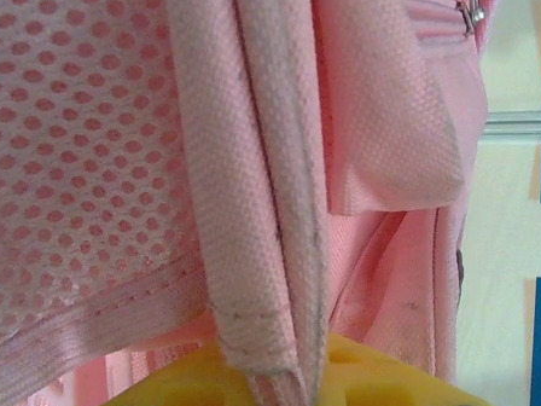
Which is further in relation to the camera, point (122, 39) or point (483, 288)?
point (483, 288)

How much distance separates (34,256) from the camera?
73 mm

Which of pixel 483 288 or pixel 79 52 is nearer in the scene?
pixel 79 52

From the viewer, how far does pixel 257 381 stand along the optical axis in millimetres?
65

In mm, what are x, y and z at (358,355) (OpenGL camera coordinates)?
(15, -26, -82)

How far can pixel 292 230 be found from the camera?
6.1 cm

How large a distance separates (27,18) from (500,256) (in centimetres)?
73.7

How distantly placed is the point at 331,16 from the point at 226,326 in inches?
1.79

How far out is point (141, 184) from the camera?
0.238 feet

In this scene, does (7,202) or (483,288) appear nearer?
(7,202)

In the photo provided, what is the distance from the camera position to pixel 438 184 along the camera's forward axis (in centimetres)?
8.2

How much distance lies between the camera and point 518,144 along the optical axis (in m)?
0.73

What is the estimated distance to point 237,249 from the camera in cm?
6.1

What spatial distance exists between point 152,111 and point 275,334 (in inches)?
1.39

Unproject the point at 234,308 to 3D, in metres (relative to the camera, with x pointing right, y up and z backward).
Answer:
(-0.005, -0.014, -0.063)

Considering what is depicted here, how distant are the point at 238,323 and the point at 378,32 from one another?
0.05 metres

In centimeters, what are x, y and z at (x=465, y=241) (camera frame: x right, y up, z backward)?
(29.8, -5.8, -71.7)

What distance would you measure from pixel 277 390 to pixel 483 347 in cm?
69.1

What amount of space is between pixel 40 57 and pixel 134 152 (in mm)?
18

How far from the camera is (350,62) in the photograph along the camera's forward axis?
70mm

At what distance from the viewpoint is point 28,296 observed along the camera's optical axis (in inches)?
2.91
